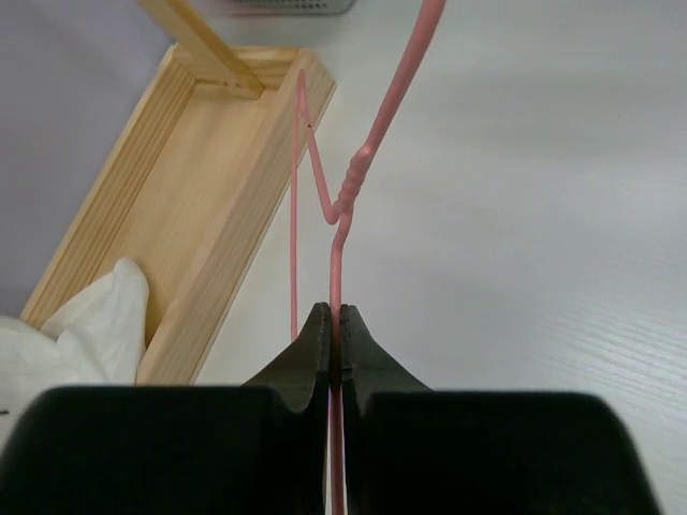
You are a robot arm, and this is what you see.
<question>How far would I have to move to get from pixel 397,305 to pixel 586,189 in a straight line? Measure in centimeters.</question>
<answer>16</answer>
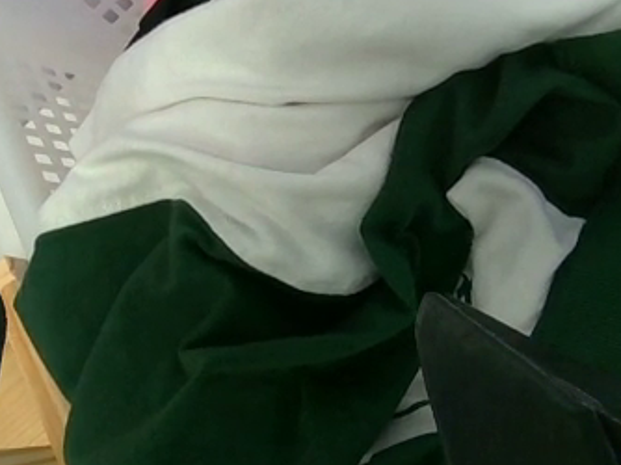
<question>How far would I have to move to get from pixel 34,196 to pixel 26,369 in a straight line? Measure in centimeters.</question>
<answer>10</answer>
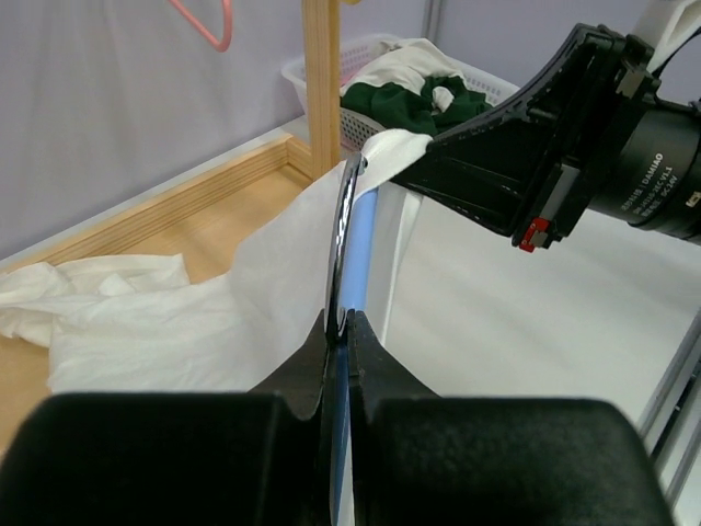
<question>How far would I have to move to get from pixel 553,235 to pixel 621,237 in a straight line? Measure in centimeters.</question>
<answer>49</answer>
